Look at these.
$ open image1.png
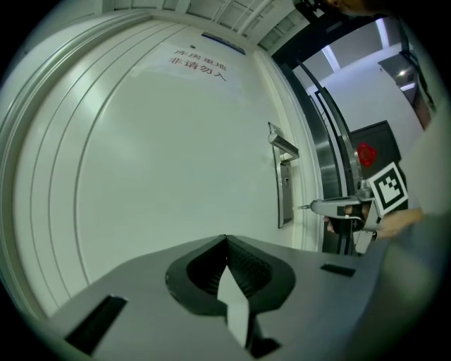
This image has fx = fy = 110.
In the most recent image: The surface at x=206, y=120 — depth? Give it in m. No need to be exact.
Roughly 0.21 meters.
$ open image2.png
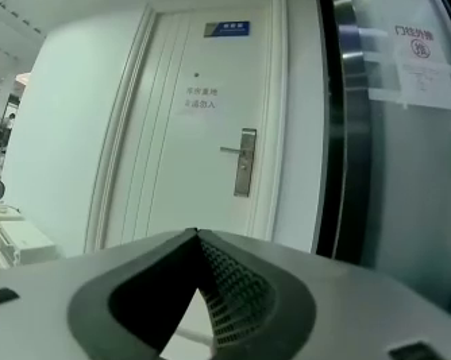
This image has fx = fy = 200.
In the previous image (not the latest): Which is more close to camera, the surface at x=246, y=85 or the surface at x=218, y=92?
The surface at x=218, y=92.
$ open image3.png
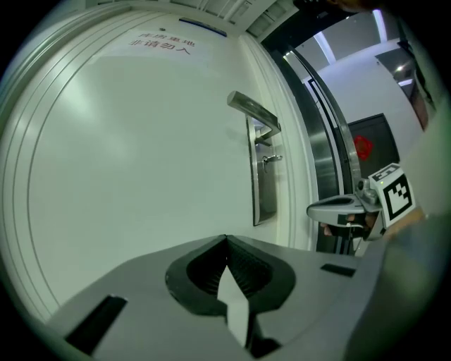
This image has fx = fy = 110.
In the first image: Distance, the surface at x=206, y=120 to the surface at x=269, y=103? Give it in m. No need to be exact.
Roughly 0.34 meters.
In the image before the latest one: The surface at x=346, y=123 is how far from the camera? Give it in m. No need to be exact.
Roughly 0.77 meters.
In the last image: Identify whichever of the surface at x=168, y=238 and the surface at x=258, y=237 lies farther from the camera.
The surface at x=258, y=237.
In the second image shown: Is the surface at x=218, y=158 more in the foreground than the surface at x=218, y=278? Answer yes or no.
No.
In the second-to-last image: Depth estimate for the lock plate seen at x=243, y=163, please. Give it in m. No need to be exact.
Roughly 1.03 meters.
